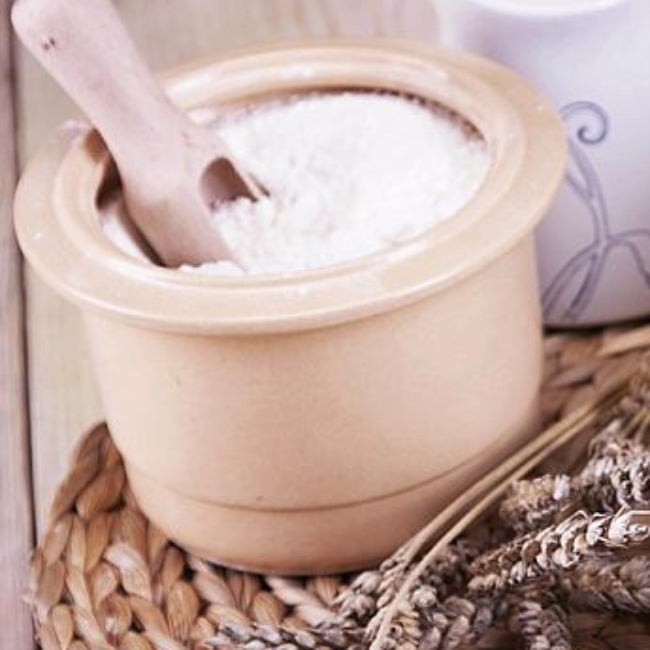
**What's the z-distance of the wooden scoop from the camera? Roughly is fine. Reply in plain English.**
31 in, roughly.

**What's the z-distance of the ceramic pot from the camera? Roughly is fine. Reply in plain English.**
30 in, roughly.

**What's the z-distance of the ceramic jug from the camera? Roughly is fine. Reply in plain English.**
35 in, roughly.

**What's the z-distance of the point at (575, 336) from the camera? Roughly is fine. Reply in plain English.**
36 in, roughly.

